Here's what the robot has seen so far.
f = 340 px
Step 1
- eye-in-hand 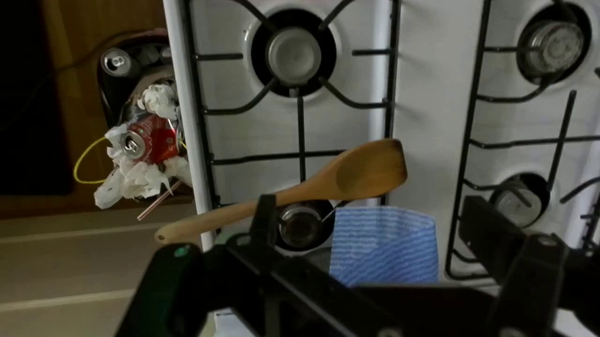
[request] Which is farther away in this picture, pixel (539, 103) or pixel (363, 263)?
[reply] Pixel (539, 103)
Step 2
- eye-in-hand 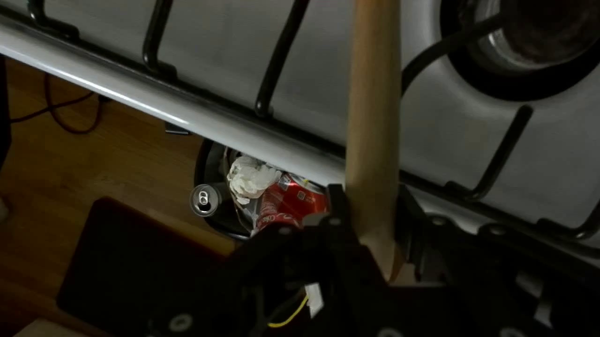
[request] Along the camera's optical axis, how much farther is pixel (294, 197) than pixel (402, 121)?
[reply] Approximately 28.6 centimeters
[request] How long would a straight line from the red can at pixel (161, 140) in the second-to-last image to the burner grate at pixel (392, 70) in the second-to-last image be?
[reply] Approximately 47.5 centimeters
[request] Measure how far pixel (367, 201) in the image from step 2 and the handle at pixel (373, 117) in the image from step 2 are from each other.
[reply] Approximately 3.7 centimeters
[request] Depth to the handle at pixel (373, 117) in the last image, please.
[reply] Approximately 15.1 centimeters
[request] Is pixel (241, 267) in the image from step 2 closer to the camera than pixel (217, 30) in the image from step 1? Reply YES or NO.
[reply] YES
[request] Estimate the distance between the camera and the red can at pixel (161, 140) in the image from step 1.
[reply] Approximately 67.9 centimeters
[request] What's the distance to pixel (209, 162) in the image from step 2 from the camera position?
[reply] Approximately 65.3 centimeters
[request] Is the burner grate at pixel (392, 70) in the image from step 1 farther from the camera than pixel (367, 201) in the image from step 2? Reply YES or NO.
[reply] YES
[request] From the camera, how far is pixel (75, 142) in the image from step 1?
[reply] Approximately 138.2 centimeters
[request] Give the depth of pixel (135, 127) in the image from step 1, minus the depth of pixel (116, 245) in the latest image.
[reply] -70.3 centimeters
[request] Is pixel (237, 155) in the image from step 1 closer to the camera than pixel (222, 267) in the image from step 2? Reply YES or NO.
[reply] NO
